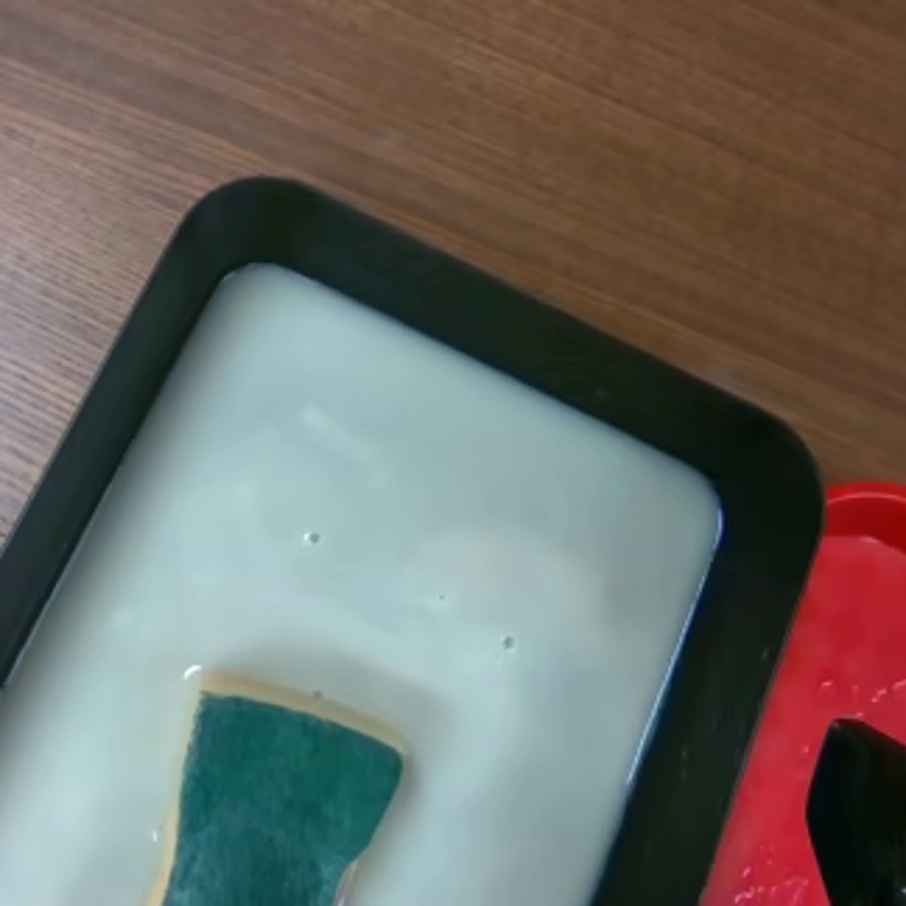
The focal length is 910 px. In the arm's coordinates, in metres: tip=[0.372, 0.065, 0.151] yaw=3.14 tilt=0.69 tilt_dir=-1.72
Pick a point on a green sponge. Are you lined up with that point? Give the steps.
Green sponge: at (292, 770)
Spot straight below the gripper: (286, 703)
Error right in the picture ≈ 0.002 m
Error up in the picture ≈ -0.018 m
Picture right, in the arm's axes = (cos(yaw), sin(yaw)) = (cos(3.14), sin(3.14)) = (-1.000, 0.002)
Picture up, in the arm's axes = (-sin(yaw), cos(yaw)) = (-0.002, -1.000)
Move = error right × picture right + error up × picture up = 0.002 × (-1.000, 0.002) + (-0.018) × (-0.002, -1.000) = (-0.002, 0.018) m
New position = tip + move = (0.372, 0.065) + (-0.002, 0.018) = (0.370, 0.083) m
Length of the move = √((-0.002)² + 0.018²) = 0.018 m
Lined up (within 0.02 m)? 0.018 < 0.02, so yes
